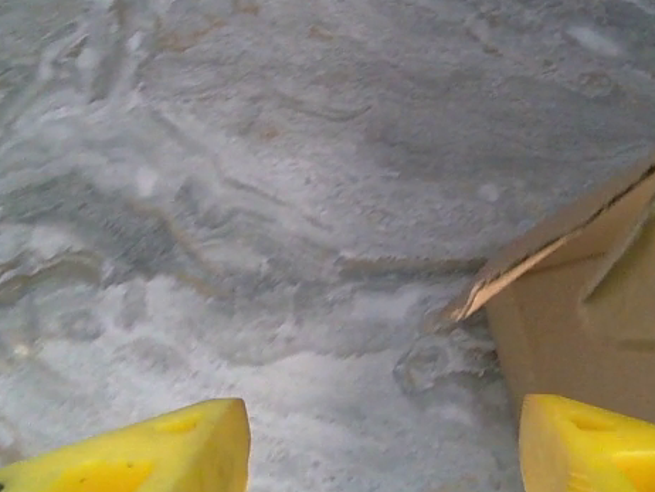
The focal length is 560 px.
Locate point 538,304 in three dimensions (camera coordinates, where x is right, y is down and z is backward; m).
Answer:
(0.109, 0.030, -0.282)

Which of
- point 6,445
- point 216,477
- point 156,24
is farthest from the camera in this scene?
point 156,24

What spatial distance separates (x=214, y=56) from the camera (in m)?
0.295

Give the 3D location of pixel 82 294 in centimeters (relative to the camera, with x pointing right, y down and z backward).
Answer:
(-11.7, 2.3, -27.9)

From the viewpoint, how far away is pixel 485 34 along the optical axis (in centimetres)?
30.3

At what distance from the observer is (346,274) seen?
0.933 feet

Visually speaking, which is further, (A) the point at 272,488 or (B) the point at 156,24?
(B) the point at 156,24

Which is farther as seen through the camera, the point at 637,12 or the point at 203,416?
the point at 637,12

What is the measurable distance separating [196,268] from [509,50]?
0.208 meters

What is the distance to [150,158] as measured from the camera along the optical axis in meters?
0.288

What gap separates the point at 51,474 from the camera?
0.071 meters

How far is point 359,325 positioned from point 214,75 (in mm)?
150

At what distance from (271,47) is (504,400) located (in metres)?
0.221

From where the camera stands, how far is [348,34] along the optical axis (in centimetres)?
30.0

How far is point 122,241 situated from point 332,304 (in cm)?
10.8

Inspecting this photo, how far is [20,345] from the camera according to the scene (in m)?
0.276

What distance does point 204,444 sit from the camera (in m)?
0.077

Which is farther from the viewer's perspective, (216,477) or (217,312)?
(217,312)

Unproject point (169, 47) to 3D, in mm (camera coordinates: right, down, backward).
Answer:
(-83, -105, -295)

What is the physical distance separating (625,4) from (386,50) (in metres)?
0.150

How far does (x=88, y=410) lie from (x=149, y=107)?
151 millimetres

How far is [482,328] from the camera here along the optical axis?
28.3 centimetres

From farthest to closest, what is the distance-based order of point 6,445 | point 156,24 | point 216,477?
point 156,24, point 6,445, point 216,477
